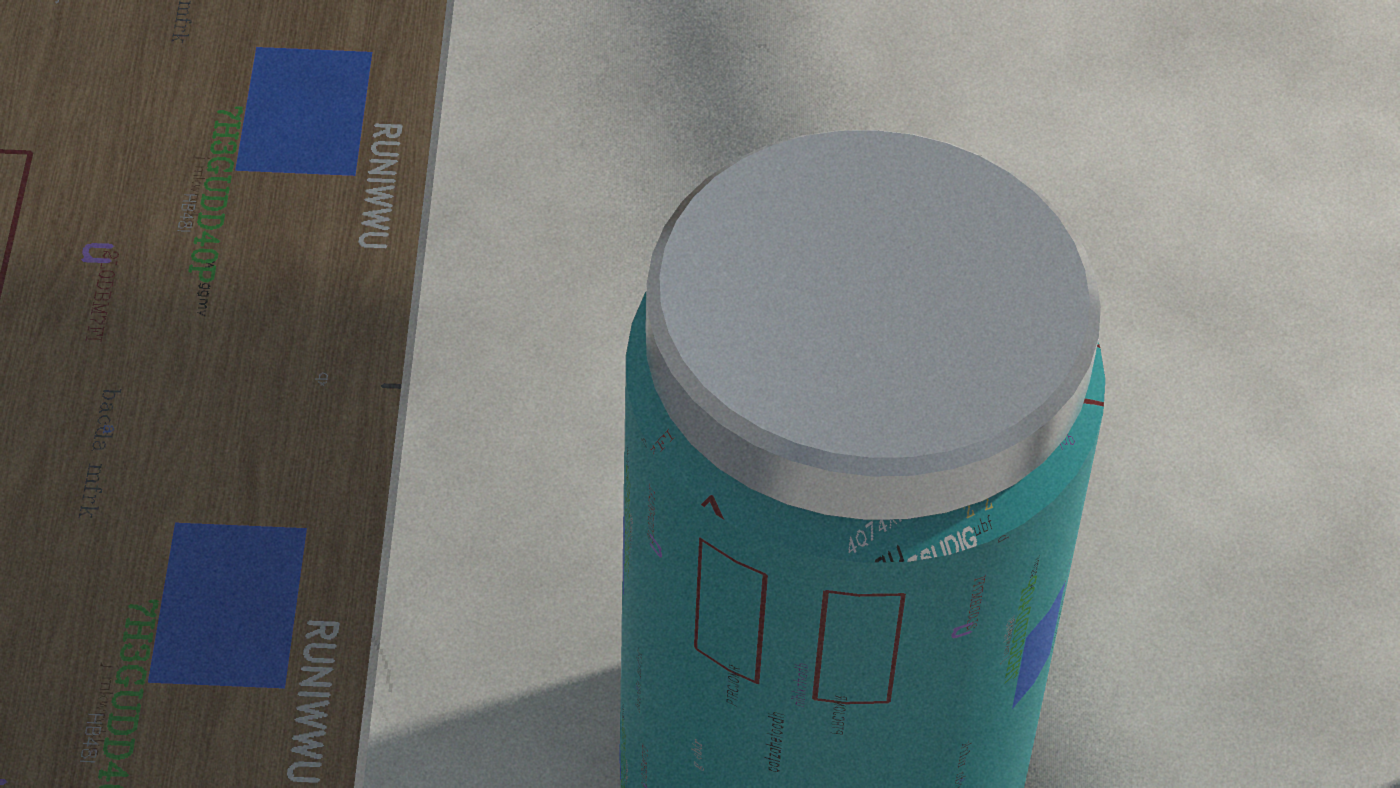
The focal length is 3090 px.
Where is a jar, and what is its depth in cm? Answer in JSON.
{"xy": [852, 470], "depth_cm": 46.5}
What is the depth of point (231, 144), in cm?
164.2
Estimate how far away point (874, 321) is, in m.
0.481
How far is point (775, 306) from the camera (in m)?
0.483
